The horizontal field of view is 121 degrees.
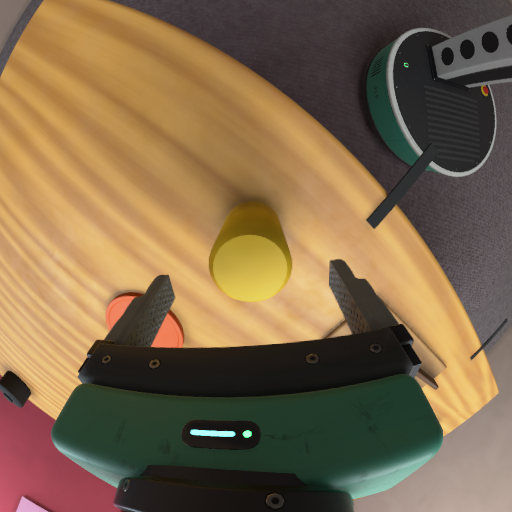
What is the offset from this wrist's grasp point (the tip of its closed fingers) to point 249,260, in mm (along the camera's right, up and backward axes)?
(1, 14, 11)

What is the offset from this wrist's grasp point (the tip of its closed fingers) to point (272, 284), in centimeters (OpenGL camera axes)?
(1.6, -0.2, 0.5)

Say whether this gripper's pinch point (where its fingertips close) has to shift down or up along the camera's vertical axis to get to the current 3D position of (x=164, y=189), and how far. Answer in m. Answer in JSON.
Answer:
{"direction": "up", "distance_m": 0.082}

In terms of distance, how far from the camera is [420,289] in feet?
0.877

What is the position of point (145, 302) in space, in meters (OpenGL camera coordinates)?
(-0.065, -0.027, -0.130)

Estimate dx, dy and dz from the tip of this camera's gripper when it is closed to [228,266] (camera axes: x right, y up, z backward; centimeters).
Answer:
(-1.3, 1.0, 1.0)

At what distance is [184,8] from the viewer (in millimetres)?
604

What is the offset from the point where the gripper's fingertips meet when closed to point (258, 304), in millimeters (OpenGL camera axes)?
(8, -39, -110)

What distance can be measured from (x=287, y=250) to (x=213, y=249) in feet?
0.155

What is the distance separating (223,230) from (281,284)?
0.054m

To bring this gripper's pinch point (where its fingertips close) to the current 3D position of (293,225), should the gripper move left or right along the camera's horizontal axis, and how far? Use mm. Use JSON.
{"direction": "right", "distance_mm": 42}

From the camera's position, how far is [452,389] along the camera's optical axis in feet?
1.274

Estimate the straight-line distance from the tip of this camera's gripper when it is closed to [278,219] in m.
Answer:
0.074

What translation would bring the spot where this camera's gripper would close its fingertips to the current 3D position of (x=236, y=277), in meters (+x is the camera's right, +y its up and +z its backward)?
(-0.008, 0.003, 0.007)

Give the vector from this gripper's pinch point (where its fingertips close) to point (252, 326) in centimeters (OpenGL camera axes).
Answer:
(0.1, -6.9, -12.3)

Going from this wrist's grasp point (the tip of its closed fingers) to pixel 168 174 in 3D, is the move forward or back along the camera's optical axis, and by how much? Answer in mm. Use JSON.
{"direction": "forward", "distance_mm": 52}

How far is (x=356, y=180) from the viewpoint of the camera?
0.217 meters

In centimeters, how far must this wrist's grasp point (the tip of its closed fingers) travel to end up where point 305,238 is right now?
10.1

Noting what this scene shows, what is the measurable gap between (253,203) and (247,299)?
0.093m

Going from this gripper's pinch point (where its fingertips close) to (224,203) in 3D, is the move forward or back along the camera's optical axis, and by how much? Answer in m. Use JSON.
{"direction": "forward", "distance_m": 0.064}
